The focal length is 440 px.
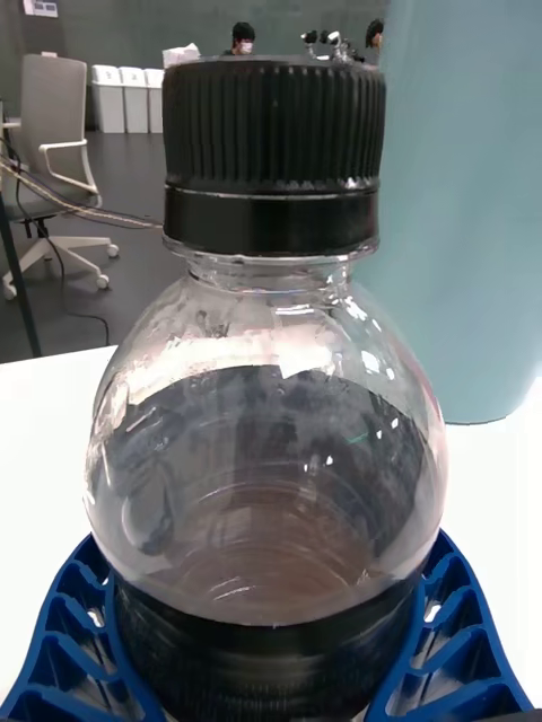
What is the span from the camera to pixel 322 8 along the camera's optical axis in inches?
240.28

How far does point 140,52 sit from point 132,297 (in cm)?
499.0

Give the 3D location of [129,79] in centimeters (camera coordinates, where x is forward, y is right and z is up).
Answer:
(520.0, -165.2, 336.8)

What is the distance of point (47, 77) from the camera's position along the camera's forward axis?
1911mm

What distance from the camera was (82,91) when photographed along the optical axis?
6.142ft

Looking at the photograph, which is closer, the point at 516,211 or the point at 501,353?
the point at 516,211

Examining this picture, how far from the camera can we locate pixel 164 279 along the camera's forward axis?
232.2 cm

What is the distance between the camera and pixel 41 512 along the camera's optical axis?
0.210 meters

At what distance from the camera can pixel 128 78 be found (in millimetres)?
5192

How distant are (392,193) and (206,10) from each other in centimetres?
696.0

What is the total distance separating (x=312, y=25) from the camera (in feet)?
20.100

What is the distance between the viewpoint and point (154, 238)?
9.179 feet

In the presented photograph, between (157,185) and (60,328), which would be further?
(157,185)

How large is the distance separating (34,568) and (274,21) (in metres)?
7.431

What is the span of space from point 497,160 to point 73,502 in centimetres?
25.5

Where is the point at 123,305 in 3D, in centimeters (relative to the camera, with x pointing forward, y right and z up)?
(204.1, -66.9, 26.8)

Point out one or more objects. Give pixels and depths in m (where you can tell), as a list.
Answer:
- bottle [271,451]
- light blue bin [473,203]: 0.210 m

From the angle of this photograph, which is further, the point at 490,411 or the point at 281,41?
the point at 281,41
